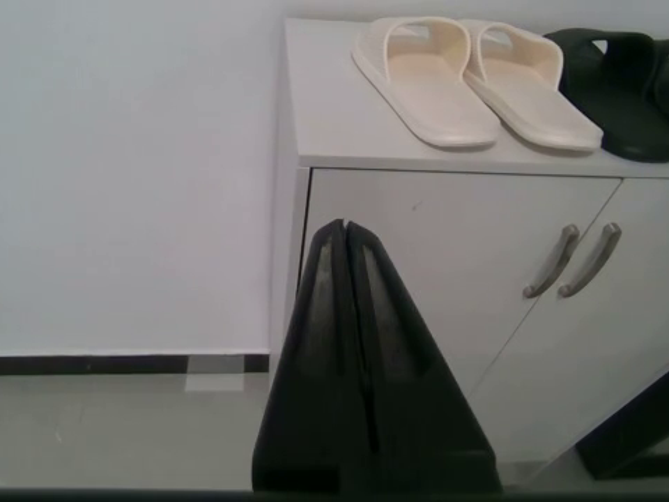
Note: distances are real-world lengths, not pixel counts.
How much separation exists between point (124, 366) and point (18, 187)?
1.181 ft

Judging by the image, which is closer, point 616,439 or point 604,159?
point 604,159

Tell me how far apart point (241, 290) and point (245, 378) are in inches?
8.53

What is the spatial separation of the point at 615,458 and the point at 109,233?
0.819 metres

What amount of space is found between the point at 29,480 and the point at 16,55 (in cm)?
58.8

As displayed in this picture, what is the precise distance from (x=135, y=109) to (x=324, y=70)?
0.759 feet

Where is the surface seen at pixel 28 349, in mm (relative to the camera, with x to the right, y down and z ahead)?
(-485, 156, 680)

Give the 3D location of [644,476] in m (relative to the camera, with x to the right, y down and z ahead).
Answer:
(0.530, 0.387, 0.796)

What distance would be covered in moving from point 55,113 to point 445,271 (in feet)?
1.338

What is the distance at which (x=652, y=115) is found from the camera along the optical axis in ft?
1.038

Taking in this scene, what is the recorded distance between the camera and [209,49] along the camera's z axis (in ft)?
1.390

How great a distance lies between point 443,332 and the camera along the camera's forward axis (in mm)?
398

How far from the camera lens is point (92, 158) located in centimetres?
47.7

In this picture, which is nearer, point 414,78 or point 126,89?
point 414,78

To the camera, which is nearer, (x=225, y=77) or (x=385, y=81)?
(x=385, y=81)

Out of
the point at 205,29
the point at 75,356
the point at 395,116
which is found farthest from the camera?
the point at 75,356

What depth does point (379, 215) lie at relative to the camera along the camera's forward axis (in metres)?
0.288

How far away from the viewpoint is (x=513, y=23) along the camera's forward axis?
457mm

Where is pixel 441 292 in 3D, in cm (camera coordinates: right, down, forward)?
(8.1, 3.2, 35.6)

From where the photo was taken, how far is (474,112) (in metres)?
0.283

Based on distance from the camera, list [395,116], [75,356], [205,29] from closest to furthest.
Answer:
1. [395,116]
2. [205,29]
3. [75,356]

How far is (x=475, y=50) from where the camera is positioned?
12.32 inches

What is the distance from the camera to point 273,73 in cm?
44.2
